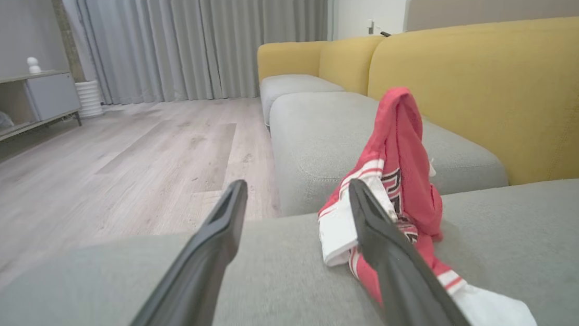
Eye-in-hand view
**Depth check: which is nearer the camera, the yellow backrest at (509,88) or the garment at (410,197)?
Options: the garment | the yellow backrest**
the garment

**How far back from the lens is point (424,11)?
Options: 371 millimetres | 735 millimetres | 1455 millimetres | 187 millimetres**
1455 millimetres

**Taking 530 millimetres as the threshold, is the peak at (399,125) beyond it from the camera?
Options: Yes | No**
No

